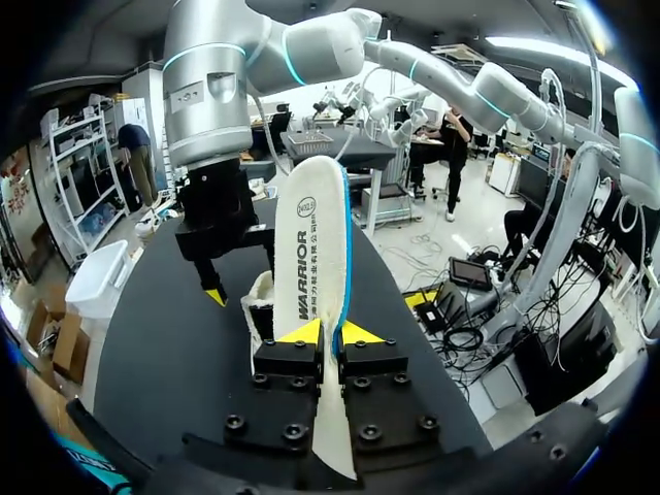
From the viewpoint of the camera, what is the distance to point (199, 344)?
30.3cm

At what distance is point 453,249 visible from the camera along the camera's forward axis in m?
1.738

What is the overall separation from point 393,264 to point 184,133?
1596mm

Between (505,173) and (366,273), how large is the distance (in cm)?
387.2

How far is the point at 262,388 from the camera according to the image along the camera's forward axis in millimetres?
63

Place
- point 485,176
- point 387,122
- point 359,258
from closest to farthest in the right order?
point 359,258
point 387,122
point 485,176

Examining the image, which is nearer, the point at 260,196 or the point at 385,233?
the point at 260,196

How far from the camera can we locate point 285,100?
345.4 cm

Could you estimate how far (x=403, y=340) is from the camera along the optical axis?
0.325m

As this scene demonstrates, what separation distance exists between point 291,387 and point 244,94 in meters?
0.250

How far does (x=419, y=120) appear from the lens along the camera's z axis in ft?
4.735

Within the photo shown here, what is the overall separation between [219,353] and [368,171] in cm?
226.8

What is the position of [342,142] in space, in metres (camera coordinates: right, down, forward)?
(0.079, -0.728, 1.480)

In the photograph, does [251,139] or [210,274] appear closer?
[251,139]

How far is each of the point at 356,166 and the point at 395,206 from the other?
678mm

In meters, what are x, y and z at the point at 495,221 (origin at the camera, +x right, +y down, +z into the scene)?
(2.050, -0.265, 2.168)

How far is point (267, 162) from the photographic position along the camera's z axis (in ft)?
5.005

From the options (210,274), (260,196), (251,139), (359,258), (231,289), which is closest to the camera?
(251,139)

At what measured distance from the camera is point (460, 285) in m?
0.964

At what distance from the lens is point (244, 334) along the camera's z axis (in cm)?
33.2

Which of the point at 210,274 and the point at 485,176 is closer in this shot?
the point at 210,274

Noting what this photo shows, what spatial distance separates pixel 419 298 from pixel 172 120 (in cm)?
138.2

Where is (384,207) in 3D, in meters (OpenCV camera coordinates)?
(0.456, -0.303, 1.858)
